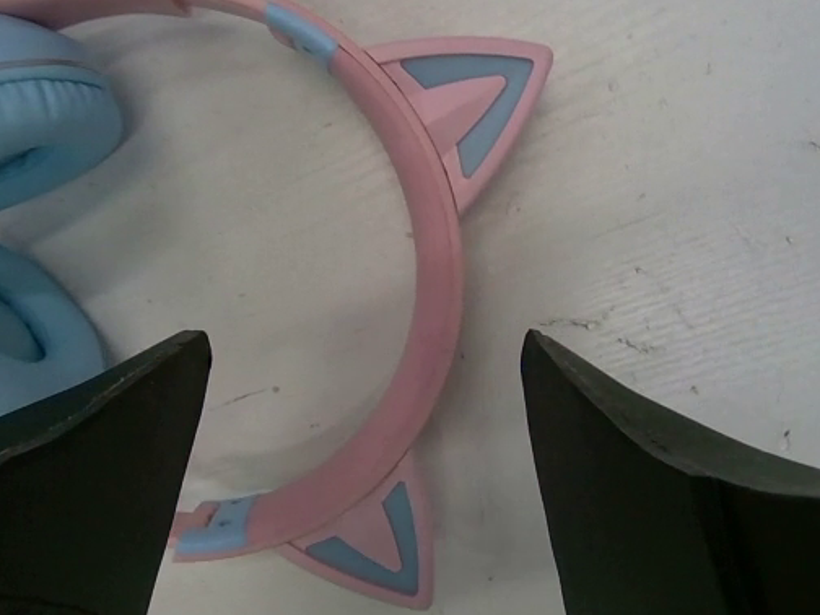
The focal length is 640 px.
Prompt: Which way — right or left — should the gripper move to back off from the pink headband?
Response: left

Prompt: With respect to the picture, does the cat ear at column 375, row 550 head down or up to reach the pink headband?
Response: up

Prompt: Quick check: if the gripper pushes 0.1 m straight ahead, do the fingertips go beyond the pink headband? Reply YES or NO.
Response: YES.

